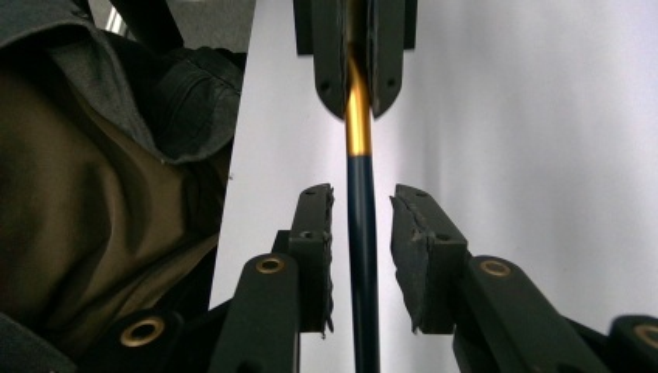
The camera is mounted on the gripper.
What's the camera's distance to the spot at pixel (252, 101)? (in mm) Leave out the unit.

209

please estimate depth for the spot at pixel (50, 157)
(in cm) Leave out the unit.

23.5

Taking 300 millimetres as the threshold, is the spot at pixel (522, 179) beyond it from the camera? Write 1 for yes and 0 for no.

0

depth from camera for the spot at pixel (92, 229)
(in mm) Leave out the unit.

254

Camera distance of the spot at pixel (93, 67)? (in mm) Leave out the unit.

253

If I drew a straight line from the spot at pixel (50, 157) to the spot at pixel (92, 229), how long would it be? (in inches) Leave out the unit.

2.3

